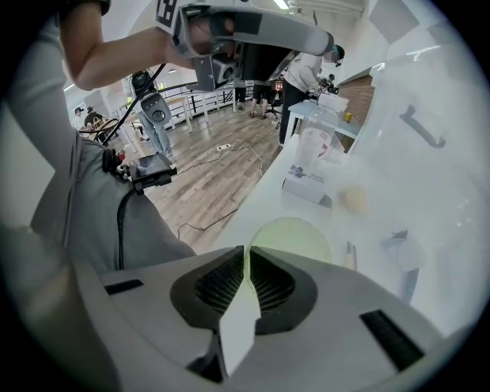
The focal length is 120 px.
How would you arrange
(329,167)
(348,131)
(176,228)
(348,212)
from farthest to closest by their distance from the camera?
(176,228) → (348,131) → (329,167) → (348,212)

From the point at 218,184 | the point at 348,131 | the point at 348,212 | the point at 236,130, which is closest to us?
the point at 348,212

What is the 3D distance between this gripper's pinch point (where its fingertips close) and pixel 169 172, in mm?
189

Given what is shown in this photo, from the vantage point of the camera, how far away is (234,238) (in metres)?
0.185

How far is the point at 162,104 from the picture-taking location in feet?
3.882

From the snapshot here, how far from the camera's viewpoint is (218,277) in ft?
0.240

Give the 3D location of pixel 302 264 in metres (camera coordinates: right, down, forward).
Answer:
(0.041, 0.053, 0.075)

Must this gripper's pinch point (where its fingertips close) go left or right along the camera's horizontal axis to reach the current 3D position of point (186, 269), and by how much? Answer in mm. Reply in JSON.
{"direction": "left", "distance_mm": 35}

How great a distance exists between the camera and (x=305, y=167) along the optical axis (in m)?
0.249

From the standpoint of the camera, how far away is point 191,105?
2474 millimetres

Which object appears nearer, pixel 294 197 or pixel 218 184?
pixel 294 197

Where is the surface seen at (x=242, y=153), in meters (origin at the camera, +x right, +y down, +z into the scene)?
(-0.074, -0.580, 1.608)

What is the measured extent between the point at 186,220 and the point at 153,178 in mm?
926

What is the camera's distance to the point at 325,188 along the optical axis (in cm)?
21.3

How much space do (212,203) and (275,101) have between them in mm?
2903

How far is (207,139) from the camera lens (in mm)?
1888

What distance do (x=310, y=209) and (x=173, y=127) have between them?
316.2 cm

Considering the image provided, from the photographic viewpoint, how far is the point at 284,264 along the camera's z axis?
0.076 metres

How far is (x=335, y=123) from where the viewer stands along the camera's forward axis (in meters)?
0.181

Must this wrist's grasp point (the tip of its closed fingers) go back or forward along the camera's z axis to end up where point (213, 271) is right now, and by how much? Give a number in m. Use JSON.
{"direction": "back", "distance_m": 0.039}

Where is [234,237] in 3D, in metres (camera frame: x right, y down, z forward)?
(-0.022, 0.074, 0.188)

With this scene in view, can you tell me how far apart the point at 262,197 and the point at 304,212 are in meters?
0.093

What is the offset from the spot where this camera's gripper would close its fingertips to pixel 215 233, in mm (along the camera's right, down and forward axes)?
(-258, 281, 803)

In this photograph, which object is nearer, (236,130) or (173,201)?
(173,201)

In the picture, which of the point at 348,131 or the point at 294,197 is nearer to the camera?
the point at 294,197

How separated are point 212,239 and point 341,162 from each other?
95.4 cm

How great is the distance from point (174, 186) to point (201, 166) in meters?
0.430
